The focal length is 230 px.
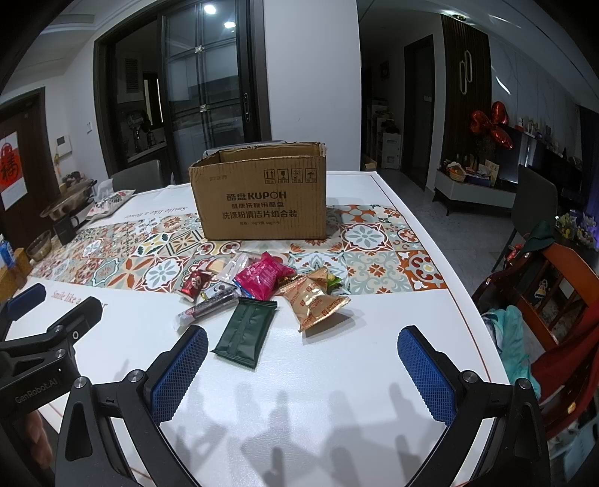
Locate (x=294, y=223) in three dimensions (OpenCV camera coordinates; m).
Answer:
(-0.014, -0.059, 0.388)

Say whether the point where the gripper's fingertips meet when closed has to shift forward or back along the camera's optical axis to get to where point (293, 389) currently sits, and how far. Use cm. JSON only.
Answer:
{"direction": "forward", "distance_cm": 7.4}

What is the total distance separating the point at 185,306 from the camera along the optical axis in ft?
0.966

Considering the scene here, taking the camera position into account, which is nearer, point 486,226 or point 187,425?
point 187,425

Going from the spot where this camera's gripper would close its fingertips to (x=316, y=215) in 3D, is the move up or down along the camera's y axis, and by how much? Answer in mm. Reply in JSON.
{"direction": "up", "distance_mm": 107}

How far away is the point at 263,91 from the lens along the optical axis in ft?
3.823

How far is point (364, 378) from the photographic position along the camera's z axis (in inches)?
8.16

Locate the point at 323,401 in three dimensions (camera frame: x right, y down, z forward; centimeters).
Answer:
(1.9, 13.8, 19.1)

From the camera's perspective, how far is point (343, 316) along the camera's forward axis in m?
0.274

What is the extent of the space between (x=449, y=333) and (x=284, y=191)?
31.3cm

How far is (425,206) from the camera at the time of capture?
218.7 cm

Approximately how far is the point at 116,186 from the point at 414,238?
125.0 centimetres

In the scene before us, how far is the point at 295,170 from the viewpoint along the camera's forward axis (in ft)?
1.081

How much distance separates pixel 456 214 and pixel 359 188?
81.68 inches

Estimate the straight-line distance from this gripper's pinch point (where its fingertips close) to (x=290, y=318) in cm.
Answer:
15.2

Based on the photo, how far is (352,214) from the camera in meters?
0.486

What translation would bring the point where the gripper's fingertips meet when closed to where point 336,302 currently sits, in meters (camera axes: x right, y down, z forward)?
(0.035, 0.012, 0.122)

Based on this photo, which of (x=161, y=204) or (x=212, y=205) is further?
(x=161, y=204)

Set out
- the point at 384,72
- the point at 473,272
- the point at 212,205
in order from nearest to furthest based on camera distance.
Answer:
the point at 212,205
the point at 473,272
the point at 384,72

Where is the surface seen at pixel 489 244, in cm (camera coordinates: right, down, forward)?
(169.5, -12.2, 159.4)

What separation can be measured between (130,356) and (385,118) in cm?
400.5

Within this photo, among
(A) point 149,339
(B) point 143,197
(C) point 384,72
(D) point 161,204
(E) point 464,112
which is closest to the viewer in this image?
(A) point 149,339

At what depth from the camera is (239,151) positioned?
1.463ft

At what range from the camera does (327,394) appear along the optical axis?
197 millimetres

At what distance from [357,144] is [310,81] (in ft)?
1.703

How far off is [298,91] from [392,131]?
250.8 centimetres
